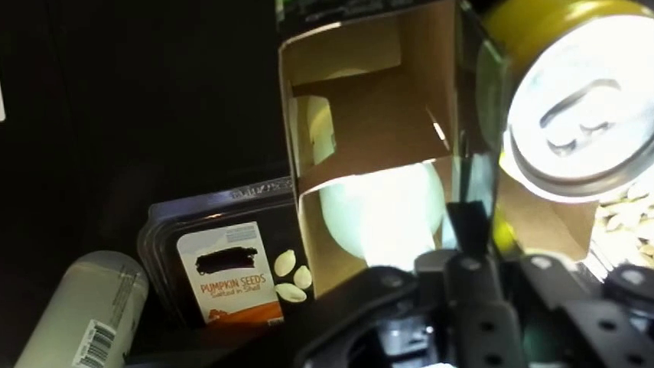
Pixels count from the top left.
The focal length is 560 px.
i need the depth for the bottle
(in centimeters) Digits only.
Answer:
28.9
